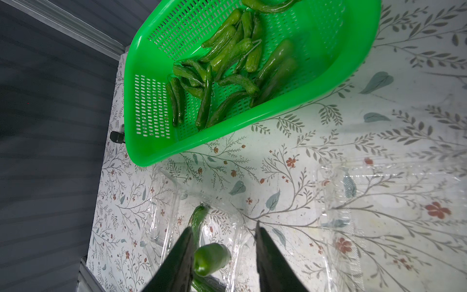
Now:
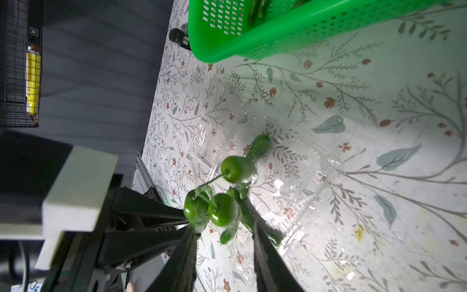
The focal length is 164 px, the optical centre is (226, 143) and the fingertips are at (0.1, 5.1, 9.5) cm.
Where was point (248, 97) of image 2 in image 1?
[184, 177]
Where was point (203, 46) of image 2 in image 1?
[138, 154]
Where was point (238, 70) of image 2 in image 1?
[173, 157]
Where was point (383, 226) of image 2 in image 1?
[282, 249]
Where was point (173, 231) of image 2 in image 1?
out of view
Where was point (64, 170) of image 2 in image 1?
out of view
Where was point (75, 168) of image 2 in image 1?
out of view
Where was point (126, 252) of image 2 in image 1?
out of view
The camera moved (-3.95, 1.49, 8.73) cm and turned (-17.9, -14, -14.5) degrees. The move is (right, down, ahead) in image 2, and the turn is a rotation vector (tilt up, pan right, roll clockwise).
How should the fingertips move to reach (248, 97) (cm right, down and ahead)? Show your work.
Same point in image 1: (184, 177)
Lens distortion: small
Without the rotation = (184, 177) rotated by (17.9, 14, 14.5) degrees = (225, 119)
Shift in x = 225 - 248 = -23 px
Pixels from centre = 225 - 226 = -1 px
Depth = (focal length · move right - pixels from centre · move ahead) / shift = (164 · (-3.95) - (-1) · 8.73) / (-23) = (-647.8 - (-8.73)) / (-23) = -639.07 / (-23) = 27.8 cm
Right of the camera ≈ 3.8 cm
Down from the camera ≈ -7.3 cm
Offset = (right, down, depth) - fingertips = (3.8, -7.3, 27.8) - (0.1, 5.1, 9.5) = (3.7, -12.4, 18.3) cm
Between the fingers? no
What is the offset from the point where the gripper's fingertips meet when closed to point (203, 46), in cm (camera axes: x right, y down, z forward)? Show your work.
Same point in image 1: (138, 154)
Lens distortion: small, but non-square pixels can throw off triangulation
Depth ≈ 21.9 cm
Right of the camera ≈ -3.0 cm
Down from the camera ≈ -12.0 cm
Offset = (right, down, depth) - fingertips = (-3.0, -12.0, 21.9) - (0.1, 5.1, 9.5) = (-3.1, -17.1, 12.4) cm
Between the fingers? no
